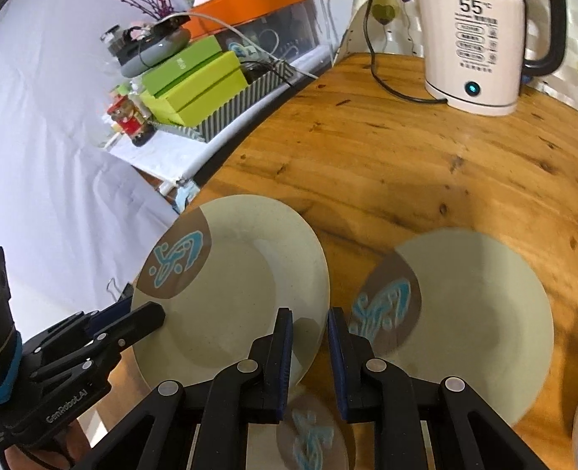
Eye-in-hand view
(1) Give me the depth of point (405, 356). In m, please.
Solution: Around 0.139 meters.
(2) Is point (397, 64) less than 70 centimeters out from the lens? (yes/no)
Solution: Yes
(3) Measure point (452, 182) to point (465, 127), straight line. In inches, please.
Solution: They're about 3.9 inches apart.
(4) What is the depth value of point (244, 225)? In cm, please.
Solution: About 17.3 centimeters from the camera.
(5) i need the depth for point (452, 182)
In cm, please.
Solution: The depth is 20.0 centimeters.
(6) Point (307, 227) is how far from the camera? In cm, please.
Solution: Its depth is about 14.6 centimeters.
